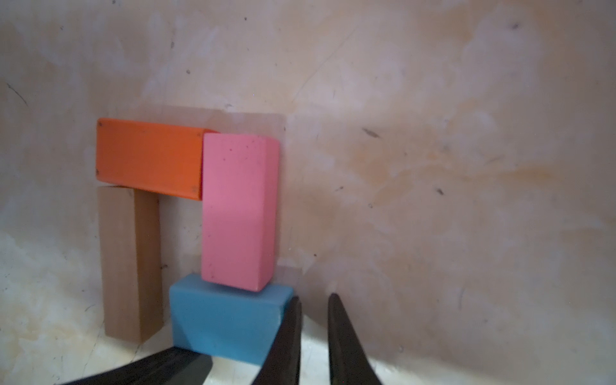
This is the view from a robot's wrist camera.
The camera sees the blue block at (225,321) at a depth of 9.4 centimeters.
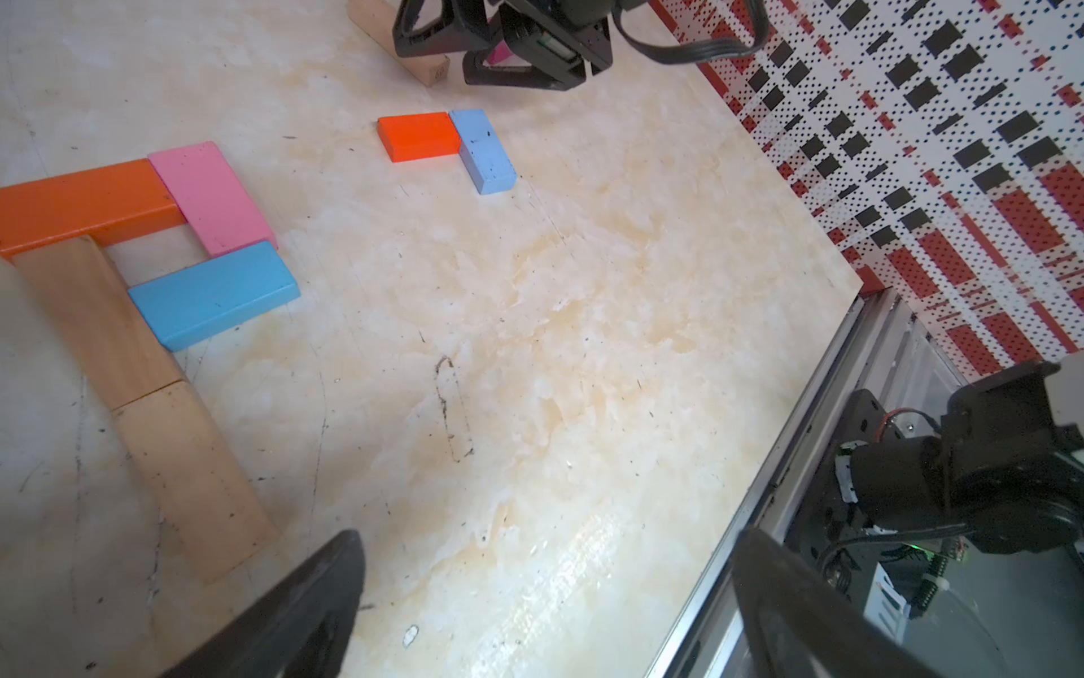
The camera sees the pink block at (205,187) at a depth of 19.3 centimeters.
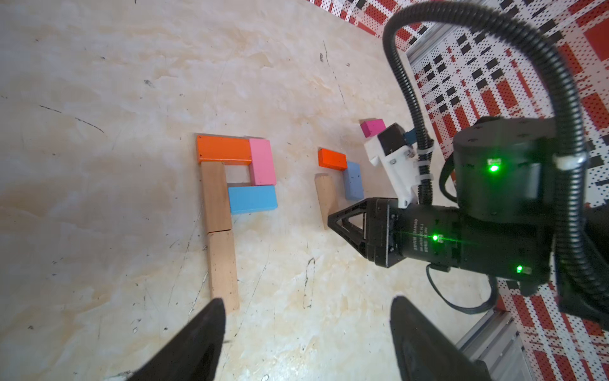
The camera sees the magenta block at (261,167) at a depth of 27.3 centimeters.
